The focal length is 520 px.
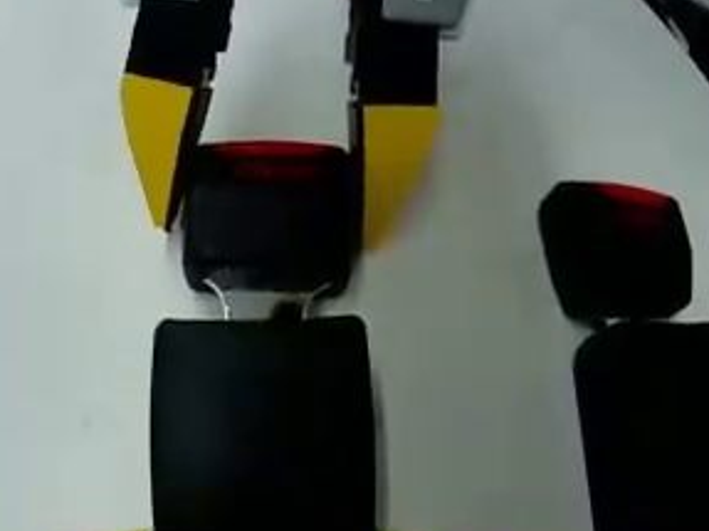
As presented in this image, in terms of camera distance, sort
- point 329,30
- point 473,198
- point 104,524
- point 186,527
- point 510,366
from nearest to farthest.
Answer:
point 186,527 < point 104,524 < point 510,366 < point 473,198 < point 329,30

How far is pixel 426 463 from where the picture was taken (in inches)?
5.41

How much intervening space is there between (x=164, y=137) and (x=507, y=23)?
21.6 cm

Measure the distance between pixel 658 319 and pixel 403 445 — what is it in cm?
9.5

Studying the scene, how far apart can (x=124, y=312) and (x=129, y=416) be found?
0.033 metres

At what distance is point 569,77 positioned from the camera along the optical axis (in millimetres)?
247

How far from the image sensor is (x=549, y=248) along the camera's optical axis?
0.171 m

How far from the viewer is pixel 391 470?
0.135m

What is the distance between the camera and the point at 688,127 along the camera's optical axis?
0.815 ft

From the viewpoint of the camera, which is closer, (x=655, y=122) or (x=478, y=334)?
(x=478, y=334)

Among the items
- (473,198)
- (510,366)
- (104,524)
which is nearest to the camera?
(104,524)

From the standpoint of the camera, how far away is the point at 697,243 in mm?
202

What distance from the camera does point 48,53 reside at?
0.687 ft

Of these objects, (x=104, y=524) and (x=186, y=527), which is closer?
(x=186, y=527)

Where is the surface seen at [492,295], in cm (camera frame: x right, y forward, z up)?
(4.6, 16.9, -0.9)

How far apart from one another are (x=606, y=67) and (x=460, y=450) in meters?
0.234

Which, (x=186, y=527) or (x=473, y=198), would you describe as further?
(x=473, y=198)

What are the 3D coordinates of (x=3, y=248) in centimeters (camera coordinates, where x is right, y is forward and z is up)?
(-12.0, 15.1, 0.7)

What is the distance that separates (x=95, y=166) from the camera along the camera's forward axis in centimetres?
17.4

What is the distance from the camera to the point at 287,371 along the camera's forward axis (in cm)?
11.8

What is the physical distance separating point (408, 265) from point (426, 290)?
10 mm

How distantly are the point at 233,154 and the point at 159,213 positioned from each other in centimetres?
3.0

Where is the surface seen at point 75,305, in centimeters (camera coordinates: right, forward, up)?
(-8.6, 14.5, -1.2)
